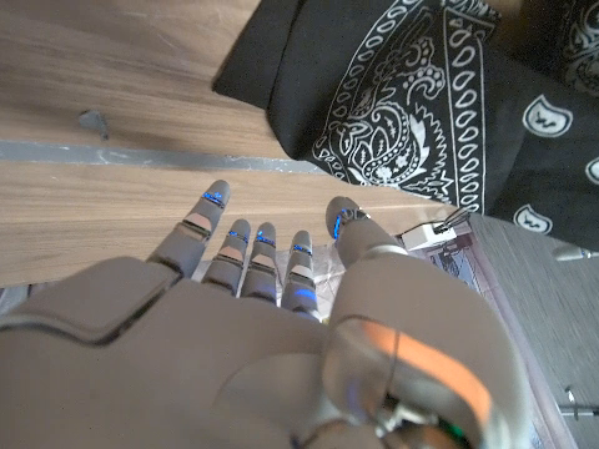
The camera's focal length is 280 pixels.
farther from lens, point column 371, row 39 or point column 247, row 166:
point column 247, row 166
farther object (point column 318, row 71 | point column 276, row 222):
point column 276, row 222
range to point column 317, row 203:
38 centimeters
spatial distance point column 371, row 39 to point column 448, row 71:
5 centimeters
depth to point column 448, row 71:
15 centimeters
camera range to point column 331, row 152:
19 centimeters
range point column 276, row 222 to point column 331, row 152:
21 centimeters
